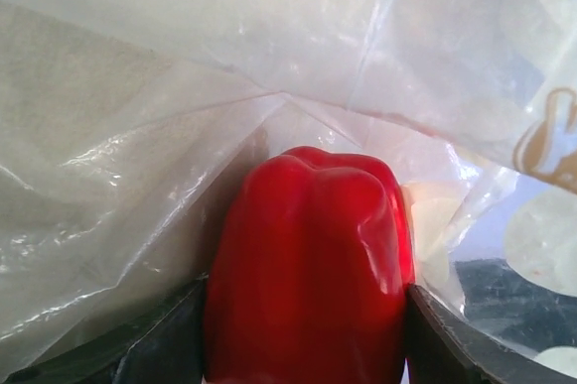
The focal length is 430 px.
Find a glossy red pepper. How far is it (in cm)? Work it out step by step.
Pixel: (313, 273)
Edge pixels: (208, 283), (404, 305)
Size in pixels = sqrt((404 - 208)**2 + (305 - 283)**2) = 197 px
Actual size ~ 5.7 cm
Distance = focal length * actual size / size in pixels = 430 * 5.7 / 197 = 12.4 cm
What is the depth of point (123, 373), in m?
0.079
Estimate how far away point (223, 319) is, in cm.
12.1
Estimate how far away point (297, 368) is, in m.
0.117
